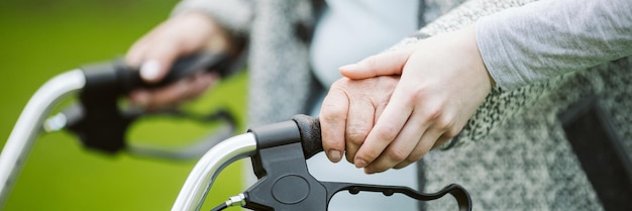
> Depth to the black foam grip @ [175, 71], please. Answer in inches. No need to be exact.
Around 70in.
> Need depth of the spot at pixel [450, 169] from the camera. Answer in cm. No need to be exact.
Around 148cm.
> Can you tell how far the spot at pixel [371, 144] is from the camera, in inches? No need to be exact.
Around 50in.
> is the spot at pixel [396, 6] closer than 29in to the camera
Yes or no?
No.
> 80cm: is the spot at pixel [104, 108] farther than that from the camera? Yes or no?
Yes.
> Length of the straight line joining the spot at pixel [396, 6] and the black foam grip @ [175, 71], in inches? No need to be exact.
Around 13in.
